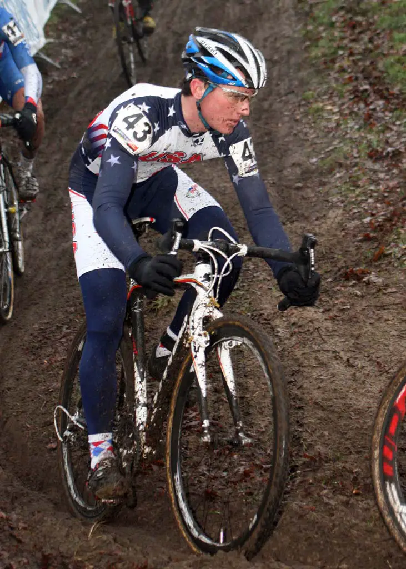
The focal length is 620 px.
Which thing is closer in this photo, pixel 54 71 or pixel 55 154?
pixel 55 154

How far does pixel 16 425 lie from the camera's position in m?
5.38

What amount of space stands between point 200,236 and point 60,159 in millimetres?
6906

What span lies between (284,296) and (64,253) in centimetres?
316

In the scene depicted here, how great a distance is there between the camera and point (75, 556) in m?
3.35

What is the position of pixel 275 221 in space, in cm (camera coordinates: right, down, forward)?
(46, -40, 387)

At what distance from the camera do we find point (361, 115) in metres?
9.57

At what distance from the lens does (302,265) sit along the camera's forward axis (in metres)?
3.29

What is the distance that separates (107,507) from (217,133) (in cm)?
249

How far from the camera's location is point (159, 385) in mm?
3746

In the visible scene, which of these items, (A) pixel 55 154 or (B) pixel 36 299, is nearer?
(B) pixel 36 299

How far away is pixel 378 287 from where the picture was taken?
6051 mm

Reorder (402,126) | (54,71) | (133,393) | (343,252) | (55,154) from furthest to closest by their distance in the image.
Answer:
(54,71), (55,154), (402,126), (343,252), (133,393)

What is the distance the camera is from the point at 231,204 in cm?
845

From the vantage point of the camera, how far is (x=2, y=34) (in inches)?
293

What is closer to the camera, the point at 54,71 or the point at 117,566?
the point at 117,566

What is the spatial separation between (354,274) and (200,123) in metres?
3.10

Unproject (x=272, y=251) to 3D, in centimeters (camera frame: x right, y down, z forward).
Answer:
(36, -17, 322)

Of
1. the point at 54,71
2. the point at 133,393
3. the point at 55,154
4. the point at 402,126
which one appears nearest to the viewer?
the point at 133,393

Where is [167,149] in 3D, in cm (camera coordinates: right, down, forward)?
(-23, -86, 396)

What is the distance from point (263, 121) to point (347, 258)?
454 cm

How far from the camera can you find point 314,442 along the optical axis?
14.4 ft

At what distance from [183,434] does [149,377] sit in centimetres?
106
